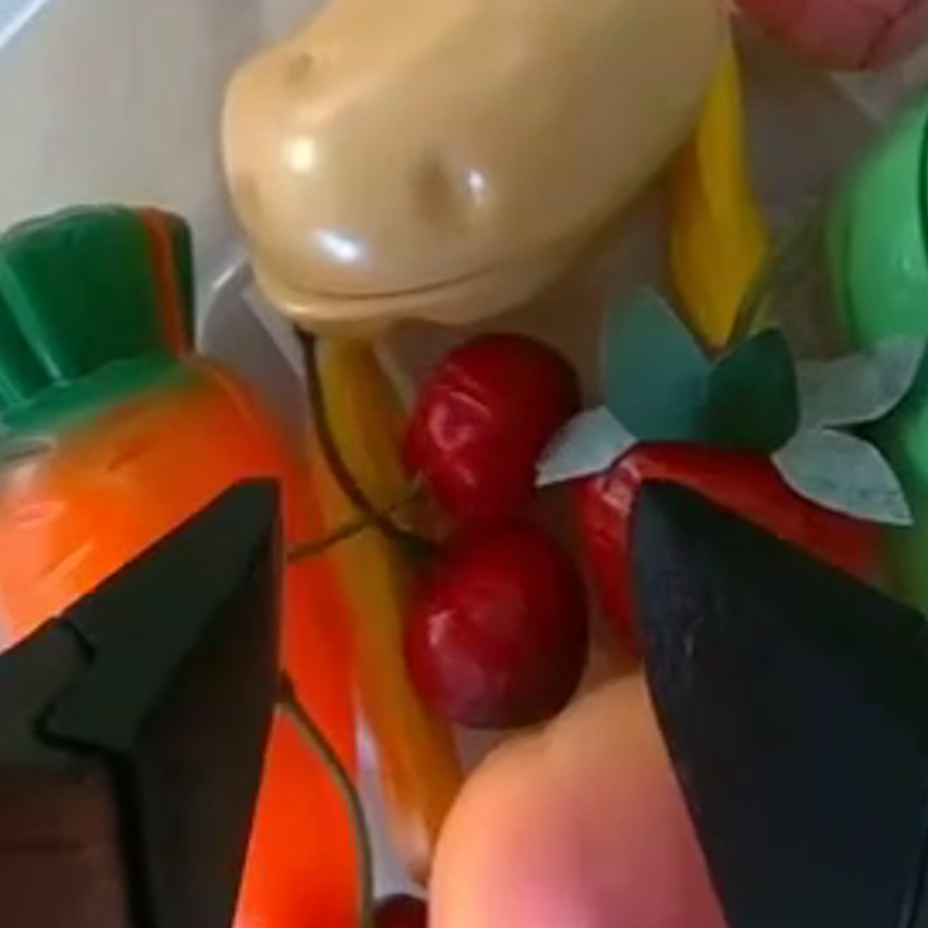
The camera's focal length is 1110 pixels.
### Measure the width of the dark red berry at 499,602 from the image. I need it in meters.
0.020

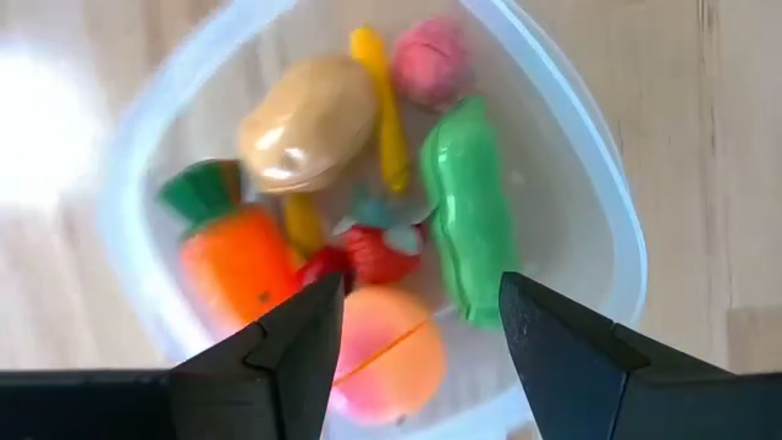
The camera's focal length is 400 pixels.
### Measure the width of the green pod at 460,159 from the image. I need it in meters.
0.027

